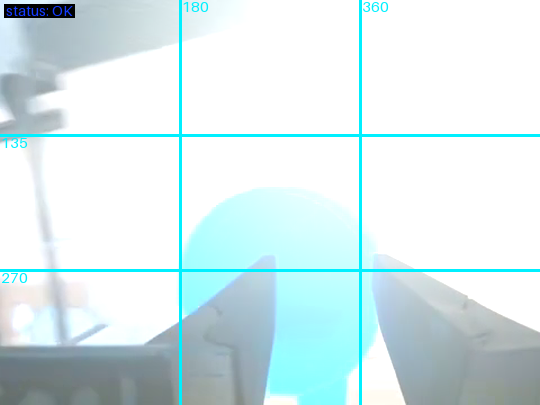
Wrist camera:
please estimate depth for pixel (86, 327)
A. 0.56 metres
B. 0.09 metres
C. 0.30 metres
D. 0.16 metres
C. 0.30 metres
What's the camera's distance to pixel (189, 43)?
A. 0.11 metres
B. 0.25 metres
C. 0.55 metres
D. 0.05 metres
B. 0.25 metres
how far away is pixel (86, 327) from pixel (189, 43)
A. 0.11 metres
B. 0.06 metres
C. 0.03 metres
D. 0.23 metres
D. 0.23 metres
